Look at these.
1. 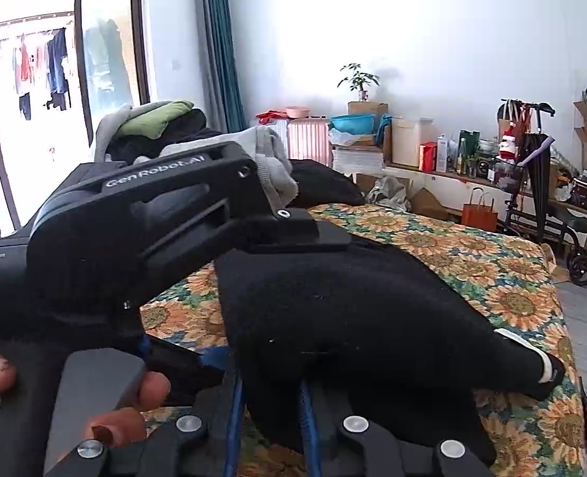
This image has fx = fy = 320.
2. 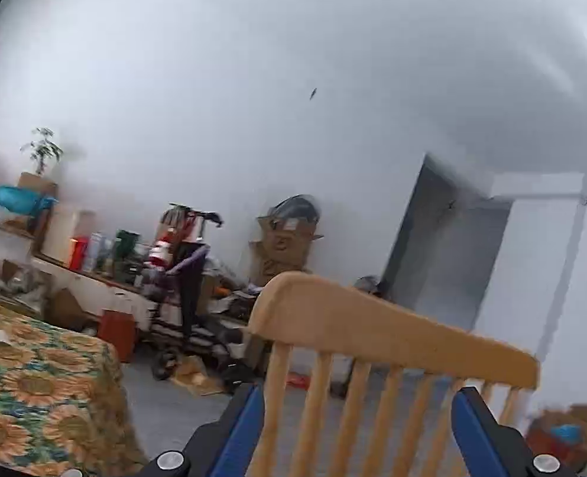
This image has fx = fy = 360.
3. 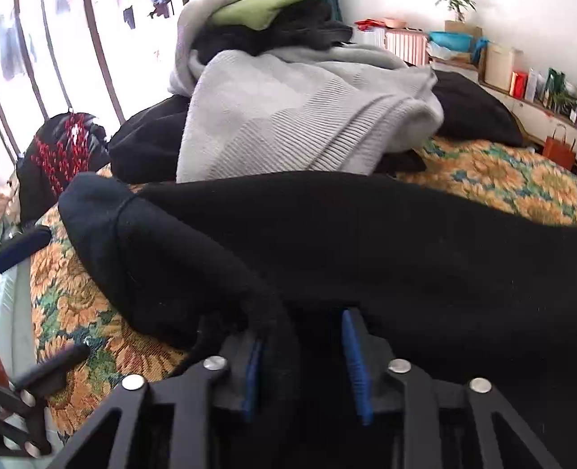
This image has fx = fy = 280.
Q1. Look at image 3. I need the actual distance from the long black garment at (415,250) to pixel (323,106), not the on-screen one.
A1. Around 12.6 cm

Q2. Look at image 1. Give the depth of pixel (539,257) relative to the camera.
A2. Around 35.0 cm

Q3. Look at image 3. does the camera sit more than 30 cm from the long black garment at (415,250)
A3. No

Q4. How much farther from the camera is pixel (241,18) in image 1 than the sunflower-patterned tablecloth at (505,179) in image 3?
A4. 242.3 cm

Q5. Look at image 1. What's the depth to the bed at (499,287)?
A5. Around 28.6 cm

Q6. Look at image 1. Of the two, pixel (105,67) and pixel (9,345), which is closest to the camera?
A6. Pixel (9,345)

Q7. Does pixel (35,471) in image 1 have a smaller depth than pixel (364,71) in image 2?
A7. Yes

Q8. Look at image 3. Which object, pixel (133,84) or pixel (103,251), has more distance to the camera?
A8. Pixel (133,84)

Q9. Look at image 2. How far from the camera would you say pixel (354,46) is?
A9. Around 267.8 cm

